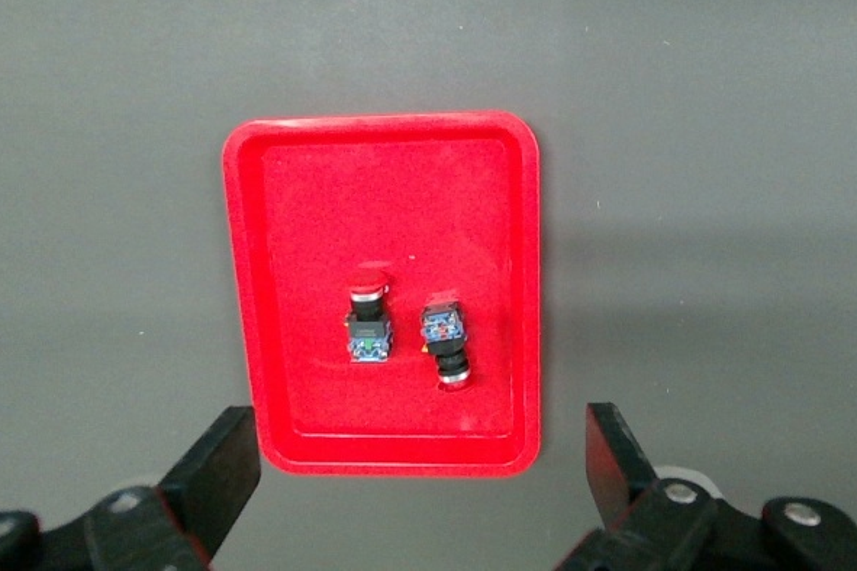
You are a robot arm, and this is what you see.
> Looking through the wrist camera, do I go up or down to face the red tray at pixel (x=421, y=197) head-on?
Per the wrist feed, pointing the jaws at the red tray needs a move up.
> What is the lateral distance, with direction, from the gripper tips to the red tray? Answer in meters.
The sideways correction needed to align the end effector with the red tray is 0.024 m to the left.
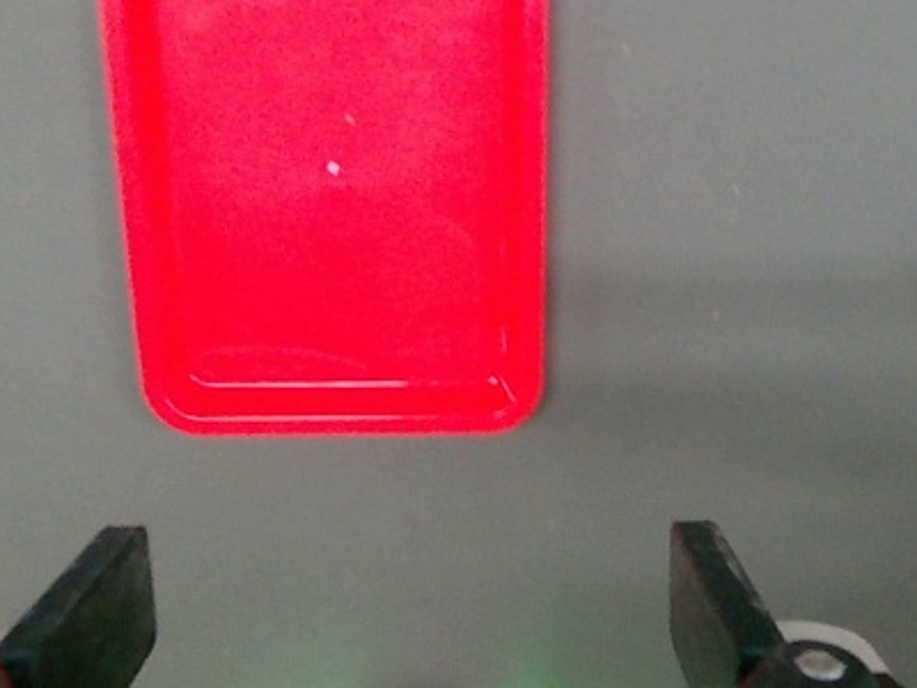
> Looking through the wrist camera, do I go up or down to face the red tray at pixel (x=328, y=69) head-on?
Per the wrist feed, pointing the jaws at the red tray needs a move up.
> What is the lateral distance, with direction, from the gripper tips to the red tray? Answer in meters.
The sideways correction needed to align the end effector with the red tray is 0.080 m to the left.
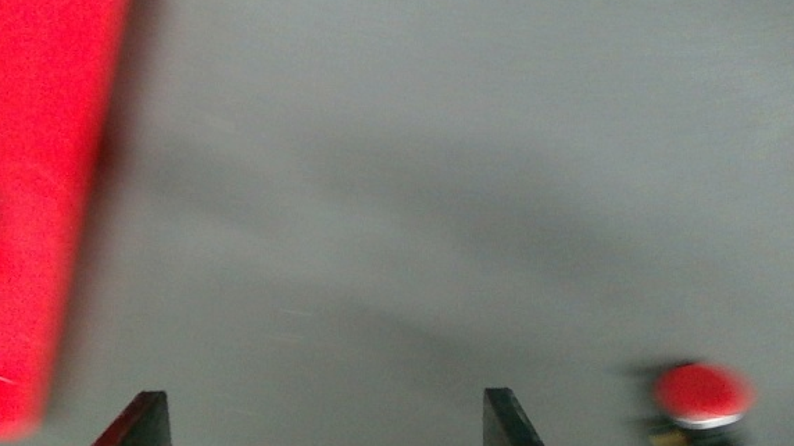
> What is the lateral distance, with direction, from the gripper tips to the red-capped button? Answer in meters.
The sideways correction needed to align the end effector with the red-capped button is 0.195 m to the right.
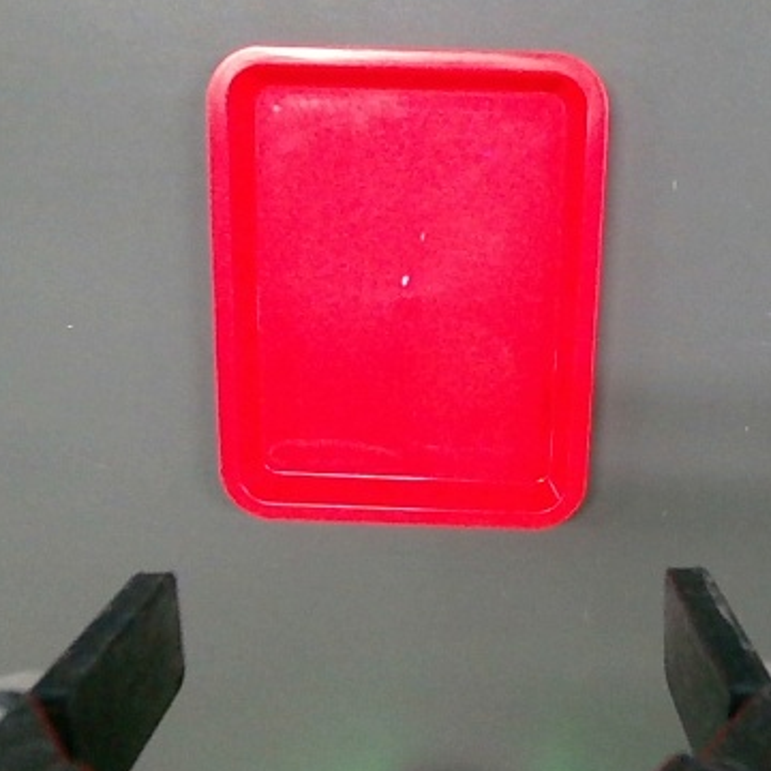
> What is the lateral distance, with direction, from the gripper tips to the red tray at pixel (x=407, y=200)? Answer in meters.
The sideways correction needed to align the end effector with the red tray is 0.040 m to the left.
